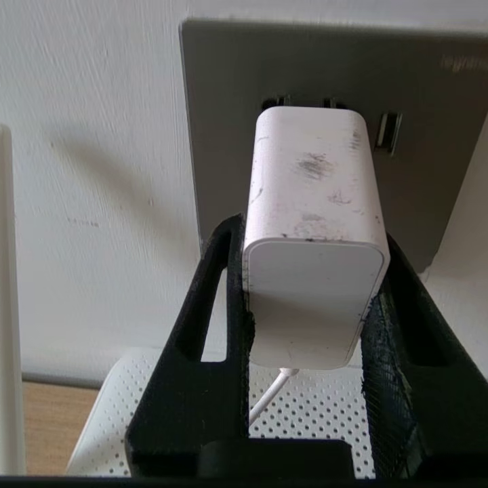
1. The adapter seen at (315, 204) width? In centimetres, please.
2.9 cm.
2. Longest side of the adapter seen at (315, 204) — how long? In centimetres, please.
6.9 cm.
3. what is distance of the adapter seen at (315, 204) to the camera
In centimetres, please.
9.2 cm.
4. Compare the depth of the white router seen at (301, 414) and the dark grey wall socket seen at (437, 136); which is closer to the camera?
The dark grey wall socket.
